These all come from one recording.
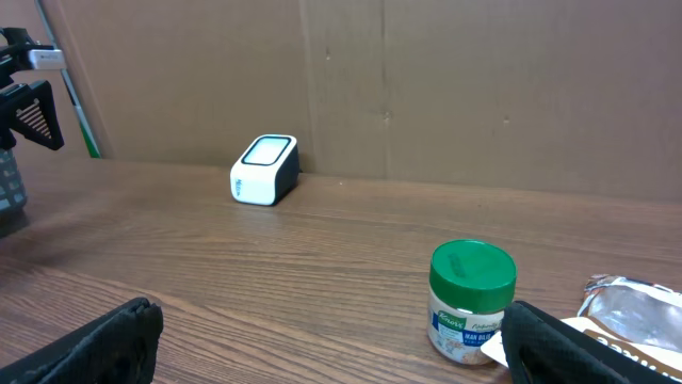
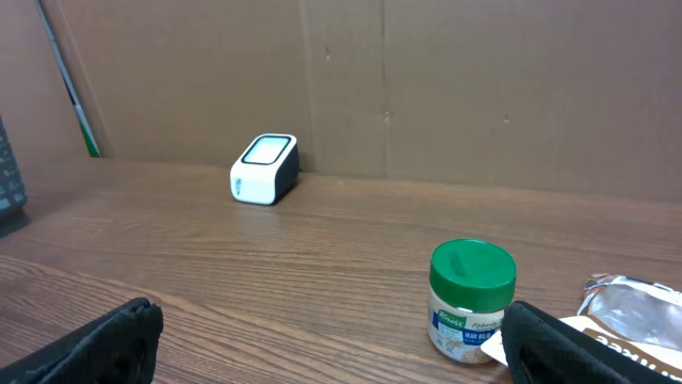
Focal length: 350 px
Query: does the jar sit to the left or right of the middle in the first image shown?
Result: right
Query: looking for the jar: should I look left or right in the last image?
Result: right
